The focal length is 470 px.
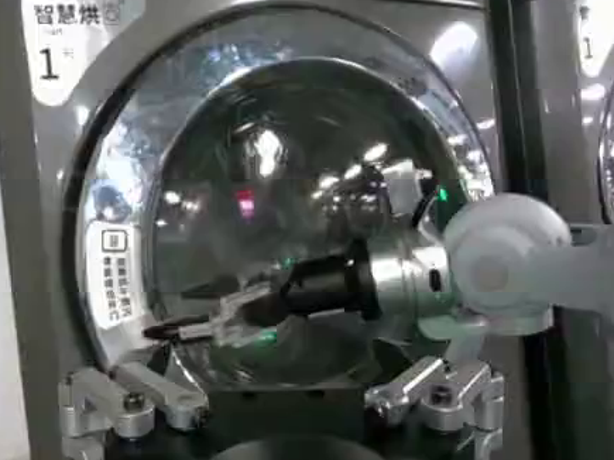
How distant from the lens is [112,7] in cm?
46.3

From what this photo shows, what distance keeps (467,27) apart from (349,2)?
18.5cm

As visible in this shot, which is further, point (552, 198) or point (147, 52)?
point (552, 198)

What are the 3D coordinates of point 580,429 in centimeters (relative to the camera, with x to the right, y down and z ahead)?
(36.6, 27.0, 66.1)

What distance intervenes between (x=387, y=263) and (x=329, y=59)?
290 millimetres

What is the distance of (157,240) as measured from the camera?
19.03 inches

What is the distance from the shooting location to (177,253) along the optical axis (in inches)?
19.90

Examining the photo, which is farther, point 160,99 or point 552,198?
point 552,198

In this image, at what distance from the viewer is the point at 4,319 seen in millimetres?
915

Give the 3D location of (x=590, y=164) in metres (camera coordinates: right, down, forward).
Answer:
(0.387, -0.090, 0.688)

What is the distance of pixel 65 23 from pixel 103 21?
37 millimetres

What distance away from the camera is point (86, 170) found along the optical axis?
0.444m

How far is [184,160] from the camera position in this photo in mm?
500

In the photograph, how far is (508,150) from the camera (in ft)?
2.309

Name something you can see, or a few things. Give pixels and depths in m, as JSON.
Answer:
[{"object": "dryer", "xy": [14, 188], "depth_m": 0.431}, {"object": "small white sticker", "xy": [115, 273], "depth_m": 0.441}]

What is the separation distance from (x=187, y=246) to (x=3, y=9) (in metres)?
0.298

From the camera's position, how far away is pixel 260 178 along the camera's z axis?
553 mm
